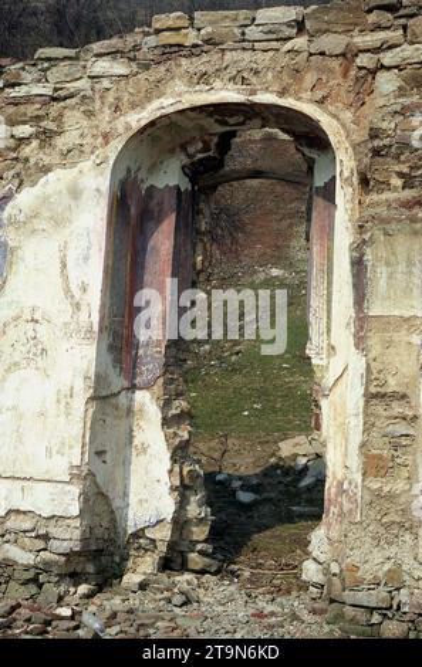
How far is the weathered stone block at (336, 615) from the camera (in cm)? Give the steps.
Endpoints: (334, 602), (334, 624)
Real span: about 11.7 cm
Span in pixels = 624 - 602 = 22 px
Focal length: about 850 px
Distance = focal length * real span / span in pixels = 850 * 11.7 / 22 = 452.0 cm
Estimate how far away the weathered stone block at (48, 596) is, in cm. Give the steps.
Endpoints: (47, 583), (47, 606)
Real span: about 13.7 cm
Span in pixels = 606 - 583 = 23 px
Distance = focal length * real span / span in pixels = 850 * 13.7 / 23 = 506.3 cm
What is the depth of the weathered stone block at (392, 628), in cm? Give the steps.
Endpoints: (380, 628), (409, 629)
Real span: about 14.8 cm
Span in pixels = sqrt((409 - 380)^2 + (629 - 628)^2) = 29 px
Distance = focal length * real span / span in pixels = 850 * 14.8 / 29 = 433.8 cm
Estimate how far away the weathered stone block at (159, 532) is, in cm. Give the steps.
Endpoints: (144, 530), (171, 530)
Real span: about 17.2 cm
Span in pixels = 171 - 144 = 27 px
Distance = focal length * real span / span in pixels = 850 * 17.2 / 27 = 541.5 cm
